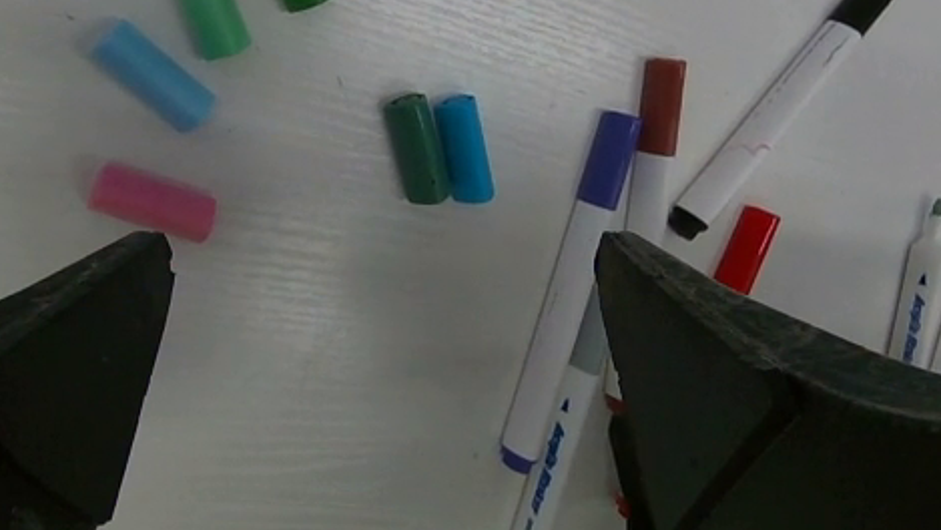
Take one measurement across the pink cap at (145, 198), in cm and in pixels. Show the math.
True size ≈ 3.1 cm
Edges: (93, 183), (214, 220)
Size in pixels = √((214 - 93)² + (220 - 183)²) = 127 px
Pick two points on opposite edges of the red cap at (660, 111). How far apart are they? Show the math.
True size ≈ 3.0 cm
Edges: (656, 153), (665, 59)
Size in pixels = √((665 - 656)² + (153 - 59)²) = 94 px
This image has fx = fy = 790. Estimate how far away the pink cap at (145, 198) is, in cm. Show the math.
Depth = focal length × true size / size in pixels = 790 × 3.1 / 127 = 19.3 cm
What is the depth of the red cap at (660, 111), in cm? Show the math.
Depth = focal length × true size / size in pixels = 790 × 3.0 / 94 = 25.2 cm
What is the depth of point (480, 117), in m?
0.23
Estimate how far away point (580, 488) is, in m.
0.28
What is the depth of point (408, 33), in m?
0.22
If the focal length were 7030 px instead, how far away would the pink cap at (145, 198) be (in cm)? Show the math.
Depth = focal length × true size / size in pixels = 7030 × 3.1 / 127 = 171.6 cm
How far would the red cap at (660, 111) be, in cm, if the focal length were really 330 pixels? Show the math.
Depth = focal length × true size / size in pixels = 330 × 3.0 / 94 = 10.5 cm
